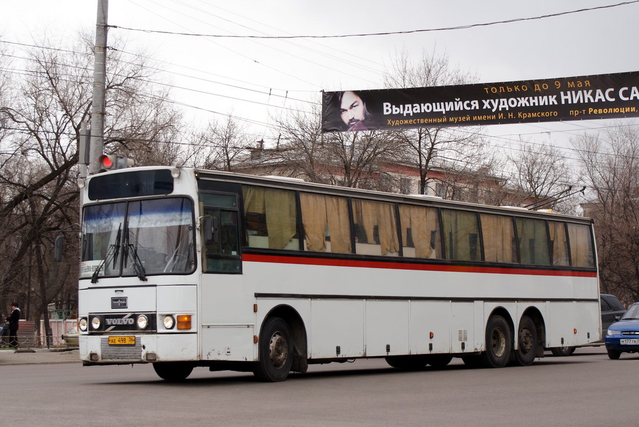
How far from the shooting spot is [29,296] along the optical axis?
202 ft

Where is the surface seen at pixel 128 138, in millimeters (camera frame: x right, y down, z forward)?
(-8138, -3213, 39719)

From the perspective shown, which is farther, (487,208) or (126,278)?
(487,208)

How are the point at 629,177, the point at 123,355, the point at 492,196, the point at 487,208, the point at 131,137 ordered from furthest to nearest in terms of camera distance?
the point at 629,177 > the point at 492,196 > the point at 131,137 > the point at 487,208 > the point at 123,355

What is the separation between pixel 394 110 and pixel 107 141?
17.5 m

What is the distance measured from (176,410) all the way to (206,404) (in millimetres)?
748

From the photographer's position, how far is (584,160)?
6544 centimetres

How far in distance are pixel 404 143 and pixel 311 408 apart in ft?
105

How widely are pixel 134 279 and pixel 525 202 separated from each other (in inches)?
1957

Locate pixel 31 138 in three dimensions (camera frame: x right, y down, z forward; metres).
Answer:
(-12.20, -3.17, 39.53)

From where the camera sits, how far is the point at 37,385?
48.6ft

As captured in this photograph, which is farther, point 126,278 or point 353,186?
point 353,186

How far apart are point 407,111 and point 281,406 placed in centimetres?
1513

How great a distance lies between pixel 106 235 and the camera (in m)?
14.6

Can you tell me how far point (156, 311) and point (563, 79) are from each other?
14.2 metres

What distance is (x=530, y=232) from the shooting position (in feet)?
71.3

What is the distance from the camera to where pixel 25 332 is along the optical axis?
4731 cm

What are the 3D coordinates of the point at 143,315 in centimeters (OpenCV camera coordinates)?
(-261, 151, 1386)

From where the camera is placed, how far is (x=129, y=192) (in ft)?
47.9

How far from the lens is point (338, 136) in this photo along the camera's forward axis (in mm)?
41031

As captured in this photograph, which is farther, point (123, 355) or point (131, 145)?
point (131, 145)

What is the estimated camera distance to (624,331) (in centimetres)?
2425

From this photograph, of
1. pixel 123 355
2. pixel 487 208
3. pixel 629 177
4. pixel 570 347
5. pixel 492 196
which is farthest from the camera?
pixel 629 177
